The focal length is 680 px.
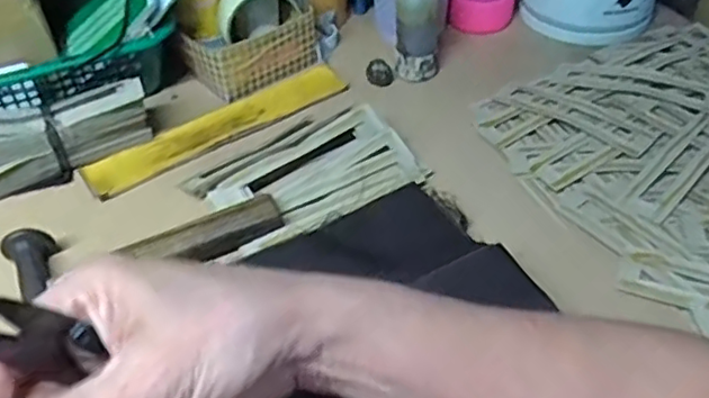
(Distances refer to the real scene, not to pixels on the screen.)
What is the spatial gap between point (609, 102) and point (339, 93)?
0.271 meters

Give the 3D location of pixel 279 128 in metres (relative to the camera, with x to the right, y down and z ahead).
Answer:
(-0.075, -0.070, 0.682)

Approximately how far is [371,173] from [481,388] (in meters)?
0.345

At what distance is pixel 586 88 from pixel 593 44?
0.098m

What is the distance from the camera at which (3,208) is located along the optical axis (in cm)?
59.8

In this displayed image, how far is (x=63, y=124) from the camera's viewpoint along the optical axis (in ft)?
1.968

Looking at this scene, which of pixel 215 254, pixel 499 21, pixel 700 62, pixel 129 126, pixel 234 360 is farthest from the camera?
pixel 499 21

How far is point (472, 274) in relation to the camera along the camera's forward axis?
506mm

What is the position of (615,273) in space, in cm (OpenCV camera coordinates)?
(20.5, 5.9, 53.7)

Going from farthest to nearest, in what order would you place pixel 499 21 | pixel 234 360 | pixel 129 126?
pixel 499 21
pixel 129 126
pixel 234 360

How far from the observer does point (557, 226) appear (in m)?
0.572

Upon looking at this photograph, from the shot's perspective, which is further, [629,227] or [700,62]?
[700,62]

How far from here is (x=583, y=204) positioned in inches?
23.01

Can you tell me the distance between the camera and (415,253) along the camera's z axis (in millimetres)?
526

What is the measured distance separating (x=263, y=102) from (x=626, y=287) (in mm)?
383

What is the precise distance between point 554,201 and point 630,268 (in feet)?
0.289

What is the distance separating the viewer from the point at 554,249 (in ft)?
1.829

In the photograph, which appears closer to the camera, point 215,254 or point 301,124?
point 215,254

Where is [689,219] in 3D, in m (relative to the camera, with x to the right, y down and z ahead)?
(0.275, 0.017, 0.561)

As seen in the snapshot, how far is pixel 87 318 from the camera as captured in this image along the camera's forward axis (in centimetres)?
23.6

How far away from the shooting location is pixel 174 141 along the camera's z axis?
0.651 meters

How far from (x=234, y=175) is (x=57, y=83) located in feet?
0.662

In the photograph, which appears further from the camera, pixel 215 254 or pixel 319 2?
pixel 319 2
